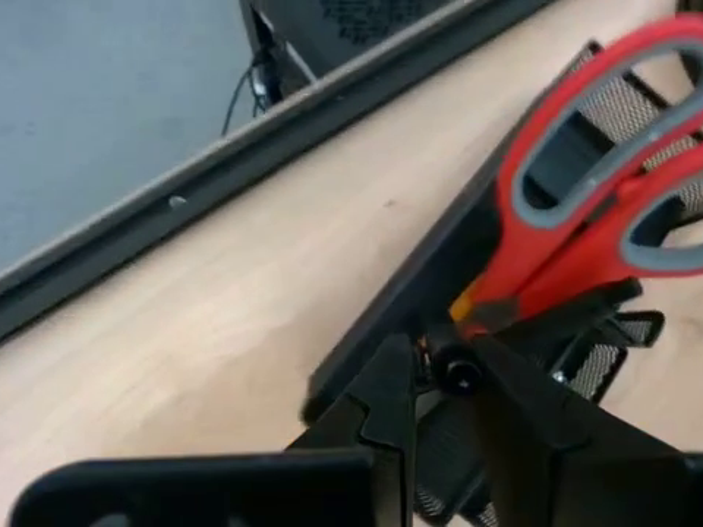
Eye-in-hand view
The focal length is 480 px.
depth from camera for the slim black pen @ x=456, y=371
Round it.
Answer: 9 centimeters.
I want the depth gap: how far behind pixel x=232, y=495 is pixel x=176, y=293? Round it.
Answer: 20 centimeters.
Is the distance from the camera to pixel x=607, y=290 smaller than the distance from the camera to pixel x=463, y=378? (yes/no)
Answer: No.
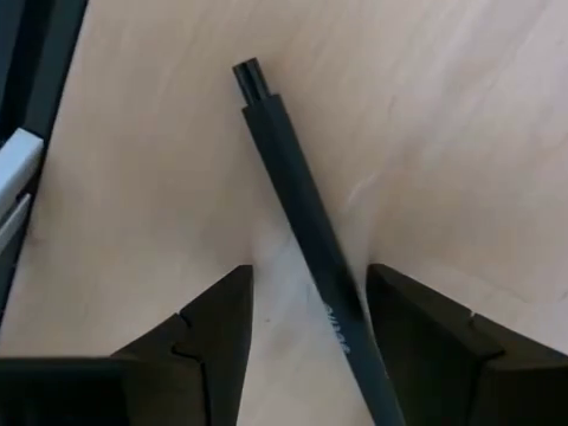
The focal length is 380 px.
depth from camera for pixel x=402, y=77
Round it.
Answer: 9 centimeters.
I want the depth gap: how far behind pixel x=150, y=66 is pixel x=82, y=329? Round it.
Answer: 3 centimeters.
